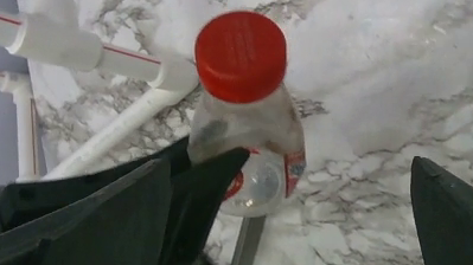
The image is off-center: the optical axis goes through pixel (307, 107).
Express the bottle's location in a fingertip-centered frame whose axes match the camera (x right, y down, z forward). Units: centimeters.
(-2.3, -1.8, 6.5)
